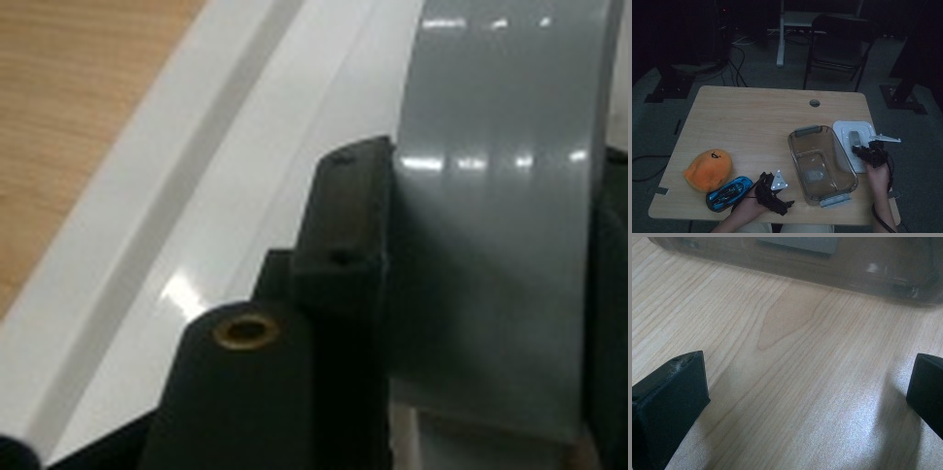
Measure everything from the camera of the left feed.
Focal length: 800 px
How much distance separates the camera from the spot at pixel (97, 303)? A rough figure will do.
approximately 6 inches

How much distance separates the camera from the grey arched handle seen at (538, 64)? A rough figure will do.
approximately 3 inches

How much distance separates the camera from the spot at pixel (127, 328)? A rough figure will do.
approximately 6 inches

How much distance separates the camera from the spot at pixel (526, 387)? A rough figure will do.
approximately 3 inches

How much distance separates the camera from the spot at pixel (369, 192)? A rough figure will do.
approximately 4 inches

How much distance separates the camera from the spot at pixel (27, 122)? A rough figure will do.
approximately 7 inches

